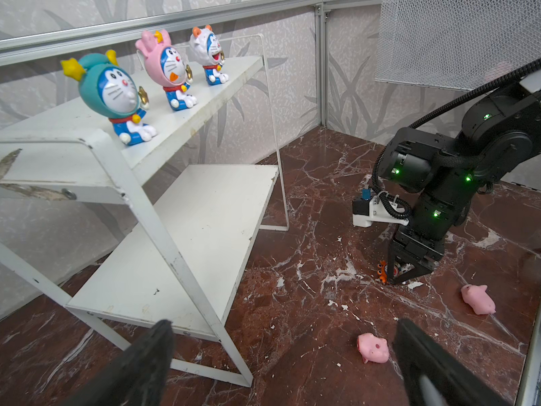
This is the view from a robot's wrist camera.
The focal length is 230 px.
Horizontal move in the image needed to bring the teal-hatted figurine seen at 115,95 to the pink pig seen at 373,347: right.
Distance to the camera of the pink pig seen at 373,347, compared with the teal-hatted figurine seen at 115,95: farther.
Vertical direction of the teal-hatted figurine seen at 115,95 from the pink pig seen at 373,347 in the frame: up
